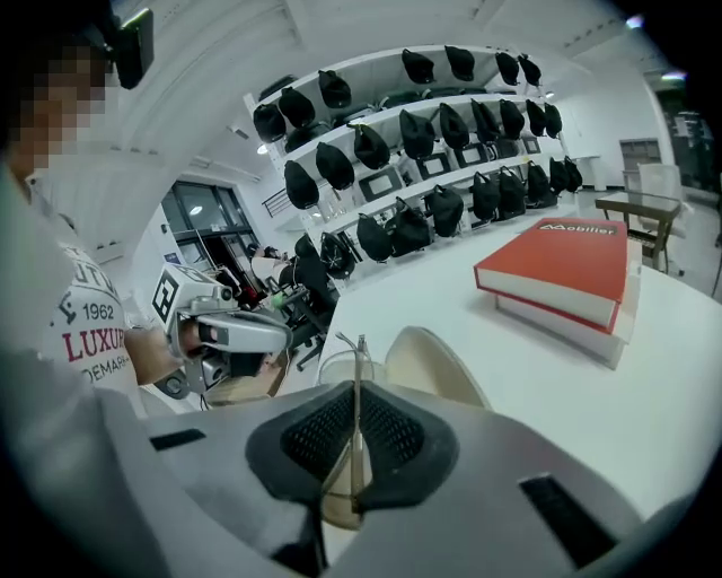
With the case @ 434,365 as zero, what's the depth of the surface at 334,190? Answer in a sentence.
My estimate is 24.5 in.
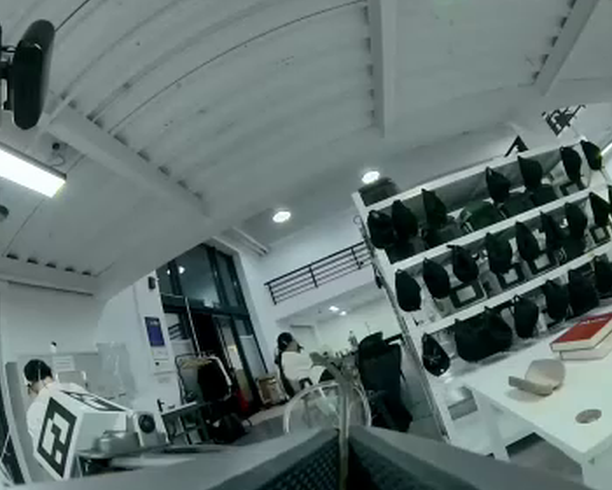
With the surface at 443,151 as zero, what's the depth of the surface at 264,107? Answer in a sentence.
My estimate is -107.4 in.
